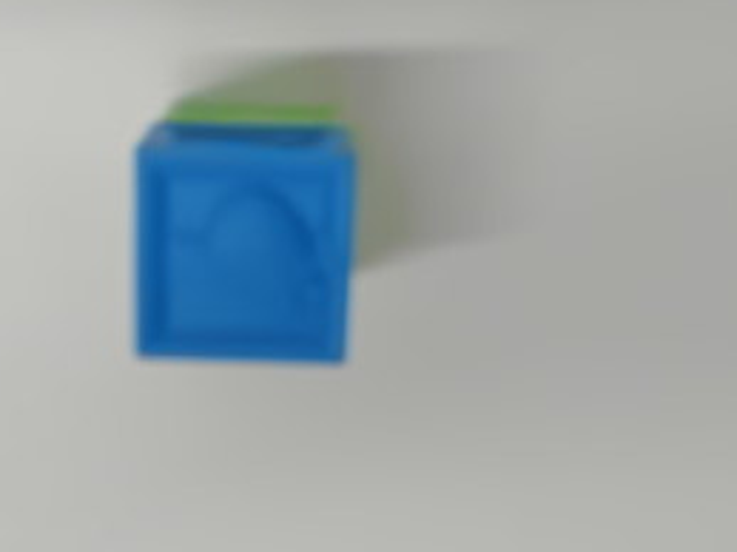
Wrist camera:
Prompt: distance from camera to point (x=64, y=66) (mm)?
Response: 450 mm from the camera.

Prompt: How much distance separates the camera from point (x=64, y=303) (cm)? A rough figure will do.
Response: 46 cm or so.

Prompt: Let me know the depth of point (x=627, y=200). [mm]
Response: Close to 469 mm.

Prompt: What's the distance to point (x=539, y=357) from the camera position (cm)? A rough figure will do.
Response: Close to 48 cm.

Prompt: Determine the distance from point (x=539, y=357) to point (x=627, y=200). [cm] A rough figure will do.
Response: Somewhere around 6 cm.

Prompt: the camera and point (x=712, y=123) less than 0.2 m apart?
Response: no

